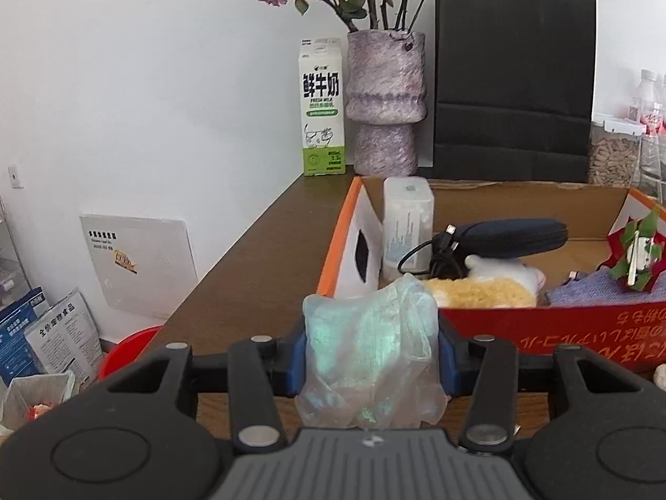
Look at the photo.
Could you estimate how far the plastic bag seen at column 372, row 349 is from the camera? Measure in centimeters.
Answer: 11.8
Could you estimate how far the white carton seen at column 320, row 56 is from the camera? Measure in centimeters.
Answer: 59.3
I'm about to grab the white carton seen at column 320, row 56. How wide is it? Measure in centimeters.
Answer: 7.0
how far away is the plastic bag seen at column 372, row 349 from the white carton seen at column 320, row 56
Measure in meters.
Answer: 0.577
